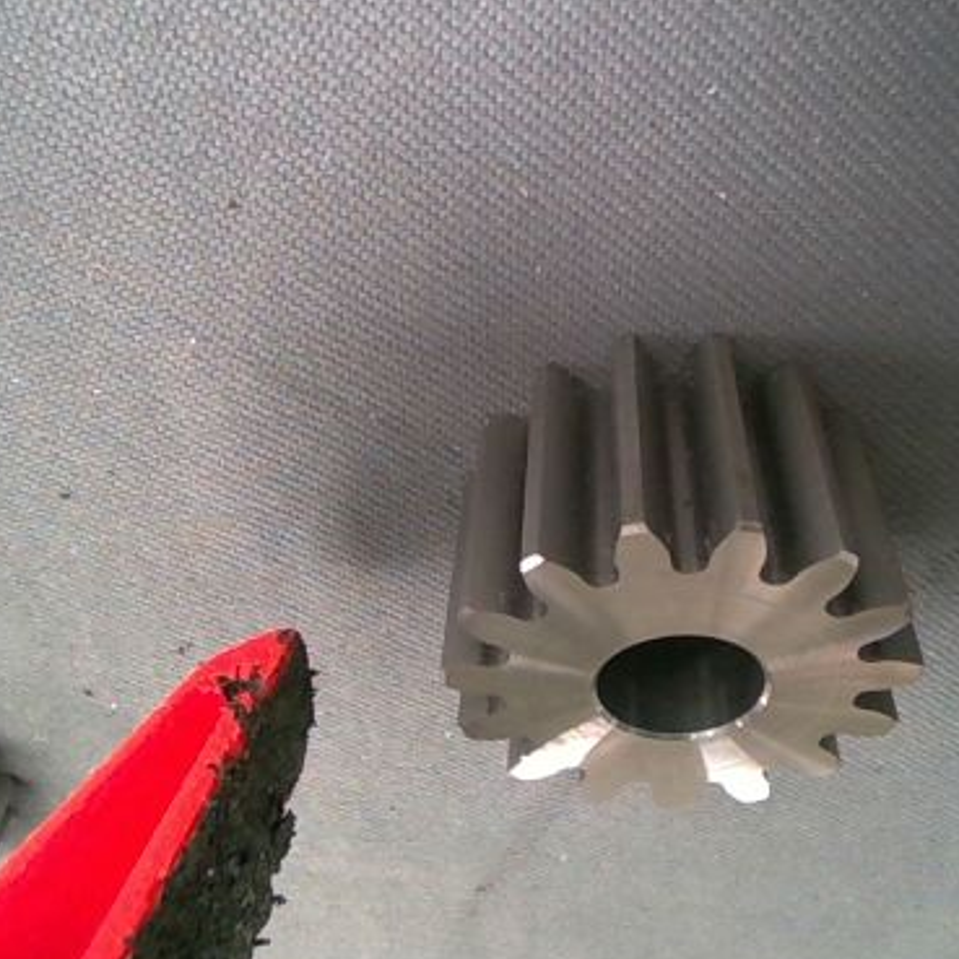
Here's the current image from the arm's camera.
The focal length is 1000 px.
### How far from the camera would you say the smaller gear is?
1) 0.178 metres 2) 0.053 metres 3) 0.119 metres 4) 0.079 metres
4) 0.079 metres

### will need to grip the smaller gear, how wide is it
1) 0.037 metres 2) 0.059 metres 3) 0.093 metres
1) 0.037 metres

